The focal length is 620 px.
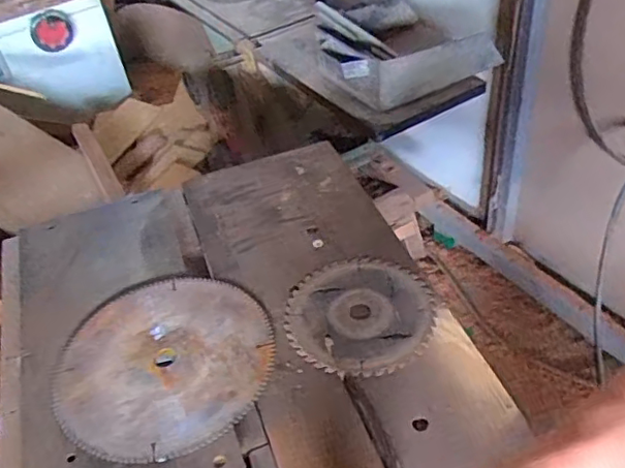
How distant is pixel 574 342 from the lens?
1.495 metres

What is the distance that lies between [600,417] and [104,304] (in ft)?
1.923

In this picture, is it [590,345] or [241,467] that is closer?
[241,467]

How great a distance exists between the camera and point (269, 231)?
839mm

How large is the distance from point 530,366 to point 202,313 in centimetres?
100.6

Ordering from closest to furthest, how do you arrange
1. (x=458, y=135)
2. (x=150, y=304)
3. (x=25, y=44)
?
(x=150, y=304)
(x=458, y=135)
(x=25, y=44)

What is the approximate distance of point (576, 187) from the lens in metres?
1.628

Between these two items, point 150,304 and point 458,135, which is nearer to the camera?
point 150,304

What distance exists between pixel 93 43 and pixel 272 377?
1.878m

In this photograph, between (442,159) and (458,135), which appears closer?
(458,135)

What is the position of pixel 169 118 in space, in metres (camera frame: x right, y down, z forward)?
(-0.491, -0.399, 2.137)

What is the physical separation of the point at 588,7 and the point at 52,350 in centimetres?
105.2

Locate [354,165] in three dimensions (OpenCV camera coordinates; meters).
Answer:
(0.112, -0.180, 1.625)

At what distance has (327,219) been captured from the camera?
848mm

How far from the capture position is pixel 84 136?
1864 millimetres

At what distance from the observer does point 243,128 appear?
1.895m

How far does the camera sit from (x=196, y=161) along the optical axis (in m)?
2.013

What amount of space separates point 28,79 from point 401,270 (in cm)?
180.4

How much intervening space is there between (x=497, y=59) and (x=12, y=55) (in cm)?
156.2

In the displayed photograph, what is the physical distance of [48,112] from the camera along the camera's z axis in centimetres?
217.2

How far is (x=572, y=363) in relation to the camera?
1.451 m

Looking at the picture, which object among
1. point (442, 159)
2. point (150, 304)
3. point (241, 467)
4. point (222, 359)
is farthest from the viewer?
point (442, 159)

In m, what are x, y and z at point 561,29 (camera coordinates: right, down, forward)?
(0.494, -0.406, 1.213)
